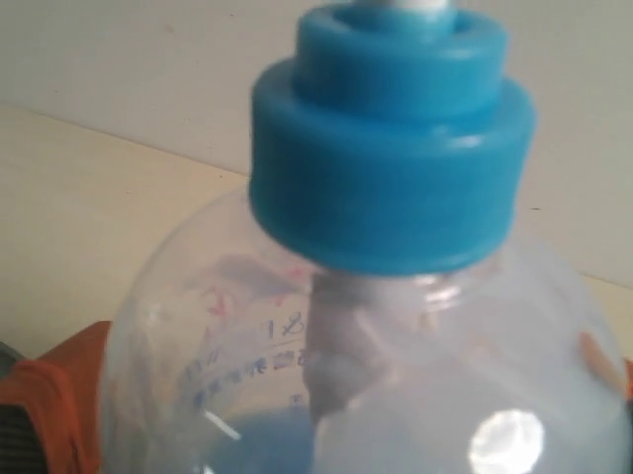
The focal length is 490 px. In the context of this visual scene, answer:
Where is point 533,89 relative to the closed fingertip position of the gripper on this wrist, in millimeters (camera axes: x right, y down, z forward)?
(135, -116, 189)

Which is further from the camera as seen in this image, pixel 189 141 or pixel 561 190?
pixel 189 141

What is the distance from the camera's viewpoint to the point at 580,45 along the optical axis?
0.934 feet

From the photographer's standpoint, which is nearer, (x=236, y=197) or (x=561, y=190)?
(x=561, y=190)

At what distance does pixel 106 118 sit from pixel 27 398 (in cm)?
49.0

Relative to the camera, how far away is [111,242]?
38.9 cm

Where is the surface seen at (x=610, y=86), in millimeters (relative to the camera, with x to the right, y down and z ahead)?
(172, -78, 288)

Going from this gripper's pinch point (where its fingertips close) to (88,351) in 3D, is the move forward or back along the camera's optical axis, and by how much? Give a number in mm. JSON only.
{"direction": "back", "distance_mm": 26}

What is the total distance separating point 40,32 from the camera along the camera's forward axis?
19.28 inches

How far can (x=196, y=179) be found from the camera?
46.7cm

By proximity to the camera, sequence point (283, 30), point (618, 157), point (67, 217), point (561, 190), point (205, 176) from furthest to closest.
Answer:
1. point (205, 176)
2. point (67, 217)
3. point (283, 30)
4. point (561, 190)
5. point (618, 157)

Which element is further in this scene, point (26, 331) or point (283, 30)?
point (283, 30)

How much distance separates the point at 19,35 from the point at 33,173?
153 mm

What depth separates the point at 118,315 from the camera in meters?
0.317

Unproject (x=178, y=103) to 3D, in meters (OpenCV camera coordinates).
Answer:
(-0.128, -0.109, 0.456)

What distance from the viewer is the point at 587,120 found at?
0.304m

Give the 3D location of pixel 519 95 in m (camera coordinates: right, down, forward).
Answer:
(0.131, -0.080, 0.316)

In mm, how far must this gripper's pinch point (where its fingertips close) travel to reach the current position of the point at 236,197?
341

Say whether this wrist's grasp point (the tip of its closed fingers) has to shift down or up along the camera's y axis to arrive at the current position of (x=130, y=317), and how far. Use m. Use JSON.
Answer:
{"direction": "down", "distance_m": 0.030}

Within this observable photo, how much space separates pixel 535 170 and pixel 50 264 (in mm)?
354

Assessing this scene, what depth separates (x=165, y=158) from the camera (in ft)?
1.648

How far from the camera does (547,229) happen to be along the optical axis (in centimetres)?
35.5

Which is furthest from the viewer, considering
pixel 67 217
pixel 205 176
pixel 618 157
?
pixel 205 176

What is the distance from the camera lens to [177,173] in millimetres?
479

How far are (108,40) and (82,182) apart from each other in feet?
0.437

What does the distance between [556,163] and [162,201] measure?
12.54 inches

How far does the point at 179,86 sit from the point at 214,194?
102 mm
